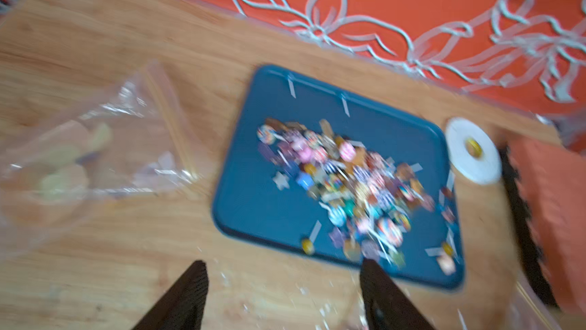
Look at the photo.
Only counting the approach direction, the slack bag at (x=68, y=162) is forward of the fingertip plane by 17 cm.
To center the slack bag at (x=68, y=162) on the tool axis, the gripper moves 26 cm to the left and 6 cm down.
